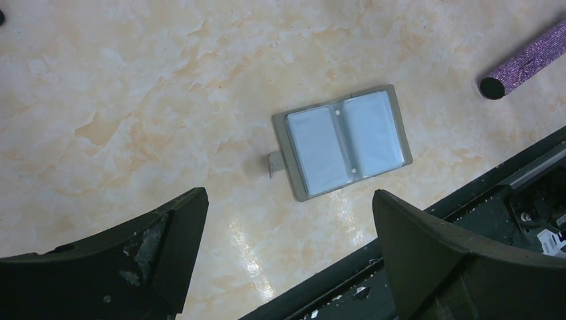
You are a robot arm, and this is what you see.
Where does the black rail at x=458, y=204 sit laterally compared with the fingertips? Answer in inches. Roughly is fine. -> Close to 9 in to the right.
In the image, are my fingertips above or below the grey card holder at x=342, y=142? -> The fingertips appear below the grey card holder at x=342, y=142 in the image.
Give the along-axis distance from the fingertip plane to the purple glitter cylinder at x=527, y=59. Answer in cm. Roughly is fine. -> Still 28 cm.
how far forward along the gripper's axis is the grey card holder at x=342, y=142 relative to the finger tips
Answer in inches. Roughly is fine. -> 6 in more.
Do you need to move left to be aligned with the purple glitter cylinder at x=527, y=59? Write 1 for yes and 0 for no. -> 0
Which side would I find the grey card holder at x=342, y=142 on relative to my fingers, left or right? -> Right, I think.
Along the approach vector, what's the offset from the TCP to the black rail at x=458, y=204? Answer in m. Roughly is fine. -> That'd be 0.13 m.
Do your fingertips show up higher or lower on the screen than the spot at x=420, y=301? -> In the shot, the fingertips appear higher than the spot at x=420, y=301.
